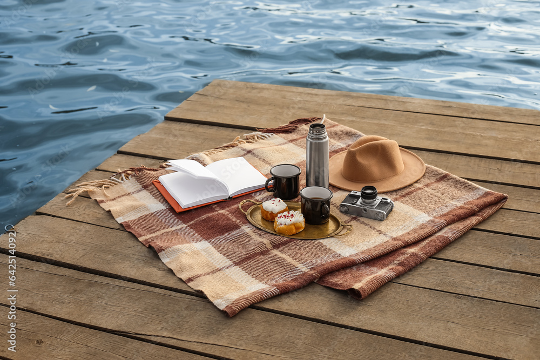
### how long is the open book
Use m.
My estimate is 0.37 m.

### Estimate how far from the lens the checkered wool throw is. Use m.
Roughly 2.34 m.

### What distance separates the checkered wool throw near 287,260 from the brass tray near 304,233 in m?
Close to 0.13 m.

